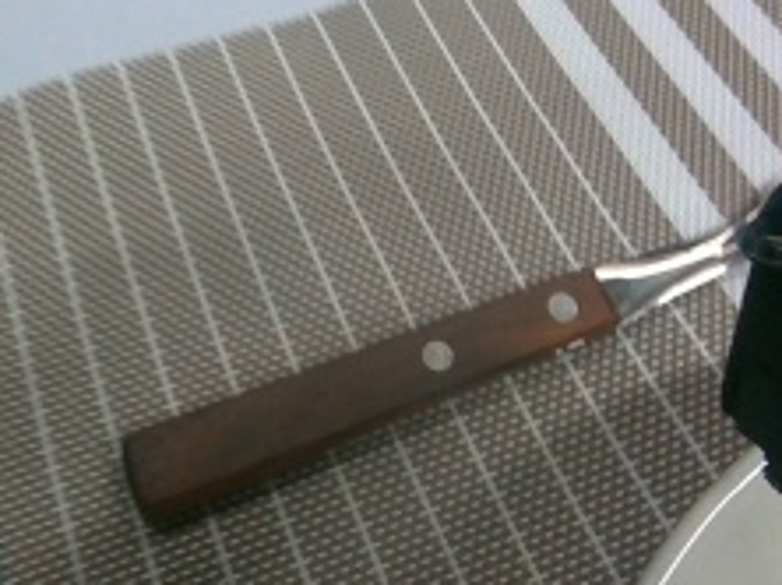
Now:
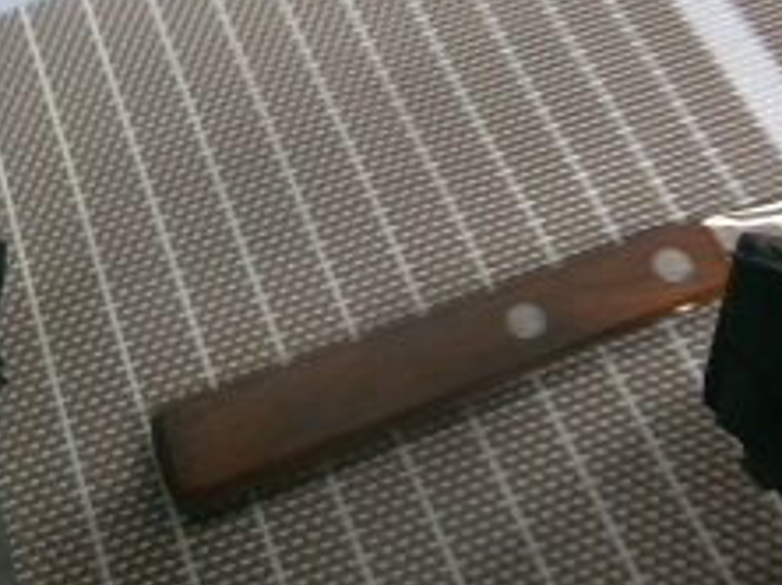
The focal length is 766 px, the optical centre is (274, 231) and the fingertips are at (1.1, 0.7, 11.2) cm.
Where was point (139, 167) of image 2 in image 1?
[114, 230]
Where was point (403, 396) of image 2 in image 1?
[333, 420]
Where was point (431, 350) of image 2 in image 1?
[358, 381]
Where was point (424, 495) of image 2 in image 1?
[355, 507]
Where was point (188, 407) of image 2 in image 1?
[152, 431]
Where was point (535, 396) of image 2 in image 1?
[451, 422]
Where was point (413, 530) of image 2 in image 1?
[345, 538]
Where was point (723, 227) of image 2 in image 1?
[610, 276]
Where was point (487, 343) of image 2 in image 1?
[406, 375]
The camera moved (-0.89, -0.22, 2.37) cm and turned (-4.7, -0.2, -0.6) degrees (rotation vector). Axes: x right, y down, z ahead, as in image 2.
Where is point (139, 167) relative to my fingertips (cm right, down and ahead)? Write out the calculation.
Match in image 1: (114, 230)
Lens distortion: small
With the camera's turn undone = (114, 230) rotated by (4.7, 0.2, 0.6) degrees = (117, 165)
Parallax in x = 117 - 139 = -22 px
Pixels from centre = 117 - 274 = -157 px
Depth = (focal length * move right - pixels from centre * move ahead) / parallax = (766 * (-0.89) - (-157) * 2.37) / (-22) = (-681.74 - (-372.09)) / (-22) = -309.65 / (-22) = 14.1 cm
Right of the camera = (x - centre x) * depth / focal length = (139 - 274) * 14.1 / 766 = -2.5 cm
Down from the camera = (y - centre y) * depth / focal length = (167 - 231) * 14.1 / 766 = -1.2 cm
Offset = (right, down, depth) - fingertips = (-2.5, -1.2, 14.1) - (1.1, 0.7, 11.2) = (-3.6, -1.9, 2.9) cm
Between the fingers? no
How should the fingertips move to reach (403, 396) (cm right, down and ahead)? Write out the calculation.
Match in image 1: (333, 420)
Lens distortion: small
With the camera's turn undone = (333, 420) rotated by (4.7, 0.2, 0.6) degrees = (333, 355)
Parallax in x = 333 - 403 = -70 px
Pixels from centre = 333 - 274 = 59 px
Depth = (focal length * move right - pixels from centre * move ahead) / parallax = (766 * (-0.89) - 59 * 2.37) / (-70) = (-681.74 - 139.83) / (-70) = -821.57 / (-70) = 11.7 cm
Right of the camera = (x - centre x) * depth / focal length = (403 - 274) * 11.7 / 766 = 2.0 cm
Down from the camera = (y - centre y) * depth / focal length = (396 - 231) * 11.7 / 766 = 2.5 cm
Offset = (right, down, depth) - fingertips = (2.0, 2.5, 11.7) - (1.1, 0.7, 11.2) = (0.9, 1.8, 0.5) cm
Between the fingers? no
